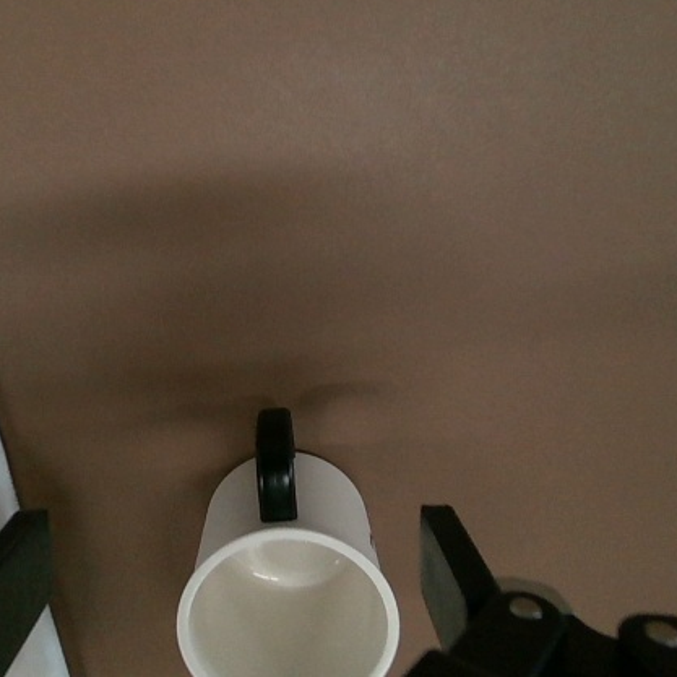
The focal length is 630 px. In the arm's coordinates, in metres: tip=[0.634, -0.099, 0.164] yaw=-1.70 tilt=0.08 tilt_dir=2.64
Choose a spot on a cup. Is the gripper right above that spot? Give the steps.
Cup: pixel (289, 596)
Where the gripper would land: (262, 341)
Error right in the image: about 0.013 m
Error up in the image: about -0.150 m
Image right, in the arm's axes = (cos(yaw), sin(yaw)) = (cos(-1.70), sin(-1.70)) = (-0.129, -0.992)
Image up, in the arm's axes = (-sin(yaw), cos(yaw)) = (0.992, -0.129)
Move = error right * image right + error up * image up = 0.013 * (-0.129, -0.992) + (-0.150) * (0.992, -0.129) = (-0.150, 0.006) m
Target = tip + move = (0.634, -0.099) + (-0.150, 0.006) = (0.484, -0.093) m
Length of the move = sqrt((-0.150)^2 + 0.006^2) = 0.150 m
Lined up (within 0.02 m)? 0.150 >= 0.02, so no
